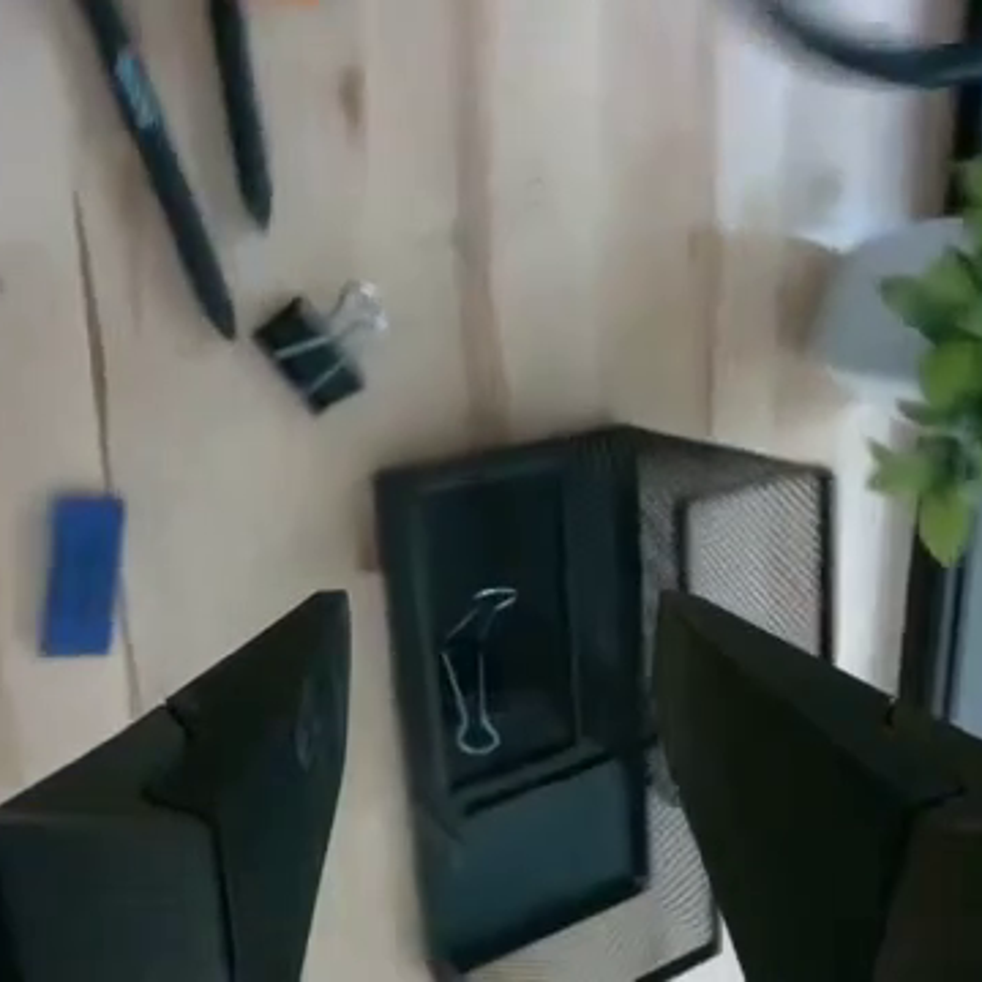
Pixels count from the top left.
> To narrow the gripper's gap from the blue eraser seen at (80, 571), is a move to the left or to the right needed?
Left
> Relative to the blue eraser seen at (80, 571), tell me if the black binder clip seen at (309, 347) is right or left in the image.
Right
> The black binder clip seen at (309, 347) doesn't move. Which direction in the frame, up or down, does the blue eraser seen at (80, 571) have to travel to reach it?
Up
